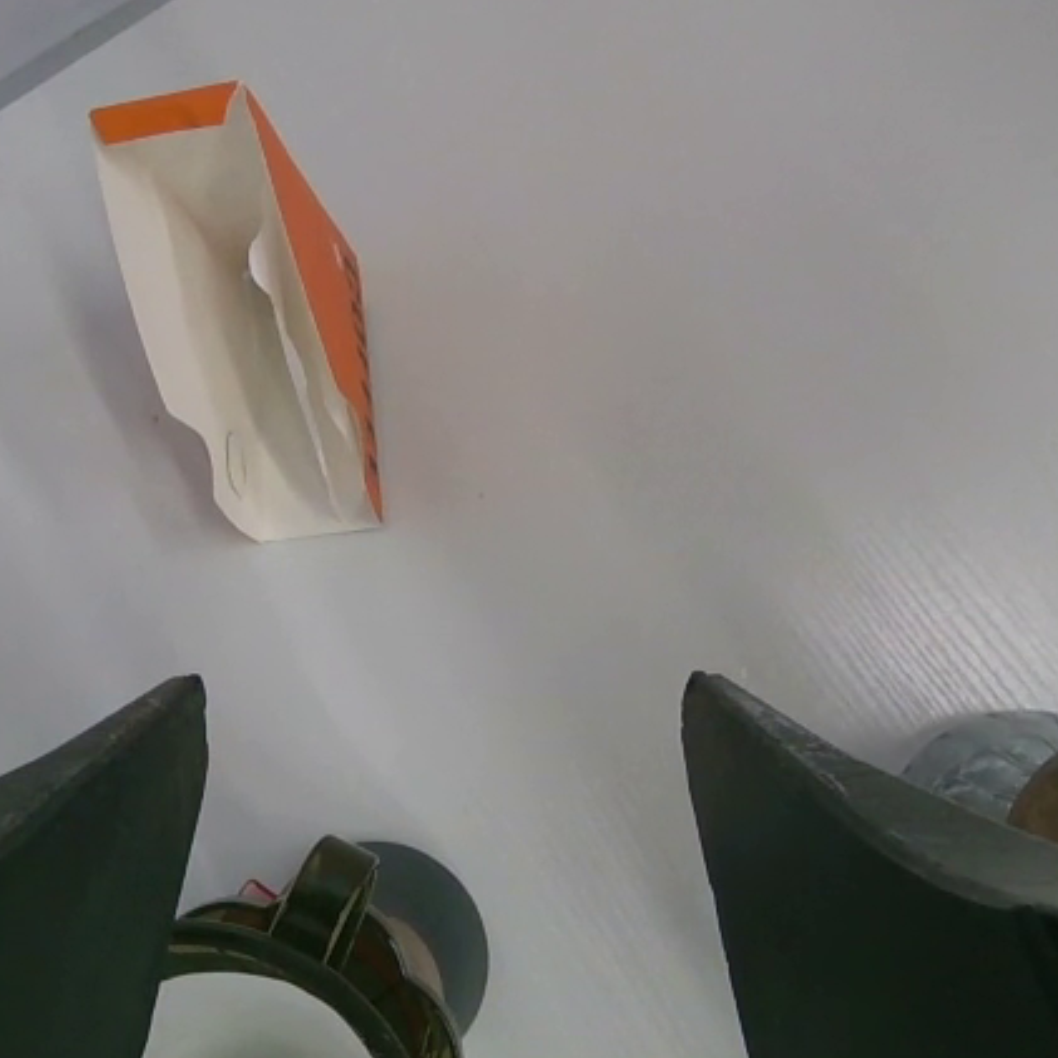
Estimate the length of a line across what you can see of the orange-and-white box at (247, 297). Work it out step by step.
Real size ≈ 17.7 cm
Opposite edges: (193, 92), (310, 534)
Size in the image = √((310 − 193)² + (534 − 92)²) = 457 px
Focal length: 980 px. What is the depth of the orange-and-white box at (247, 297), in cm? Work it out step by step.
Depth = focal length × real size ÷ size in the image = 980 × 17.7 ÷ 457 = 38.0 cm
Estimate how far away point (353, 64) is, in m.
0.454
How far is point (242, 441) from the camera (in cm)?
41.2
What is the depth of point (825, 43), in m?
0.429
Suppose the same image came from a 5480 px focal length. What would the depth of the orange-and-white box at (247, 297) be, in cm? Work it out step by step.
Depth = focal length × real size ÷ size in the image = 5480 × 17.7 ÷ 457 = 212.2 cm
